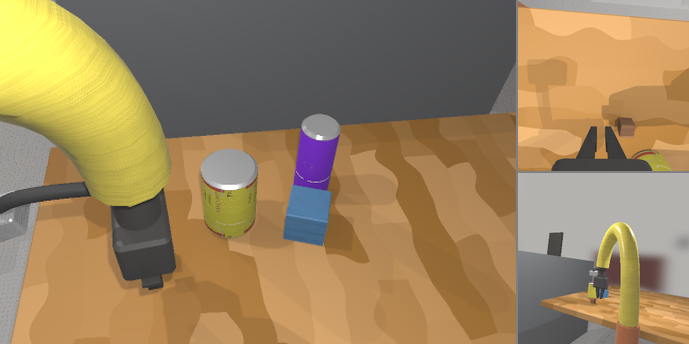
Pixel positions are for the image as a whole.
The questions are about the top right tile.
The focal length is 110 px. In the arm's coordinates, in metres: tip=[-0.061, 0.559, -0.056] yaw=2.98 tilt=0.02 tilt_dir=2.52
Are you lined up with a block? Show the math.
Block: pixel (626, 127)
Going straight down, the gripper lands at: (600, 116)
Gap right in the picture: about 0.042 m
Gap up in the picture: about -0.005 m
Picture right, in the arm's axes = (cos(yaw), sin(yaw)) = (cos(2.98), sin(2.98)) = (-0.987, 0.161)
Picture up, in the arm's axes = (-sin(yaw), cos(yaw)) = (-0.161, -0.987)
Move = gap right * picture right + gap up * picture up = 0.042 * (-0.987, 0.161) + (-0.005) * (-0.161, -0.987) = (-0.041, 0.012) m
Target = tip + move = (-0.061, 0.559) + (-0.041, 0.012) = (-0.102, 0.571) m
Length of the move = sqrt((-0.041)^2 + 0.012^2) = 0.043 m
Lined up (within 0.02 m)? 0.043 >= 0.02, so no
